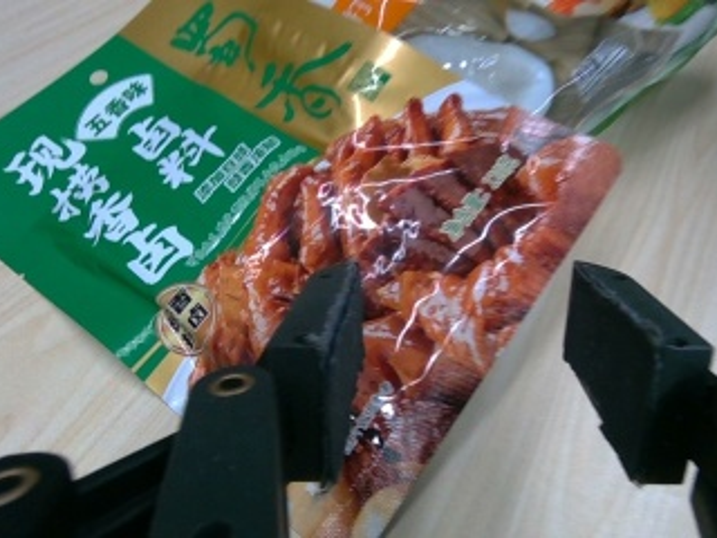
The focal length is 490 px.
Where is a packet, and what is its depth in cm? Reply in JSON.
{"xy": [256, 146], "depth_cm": 18.7}
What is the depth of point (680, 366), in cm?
7.1
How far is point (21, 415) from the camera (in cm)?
15.2
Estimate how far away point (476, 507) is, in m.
0.146
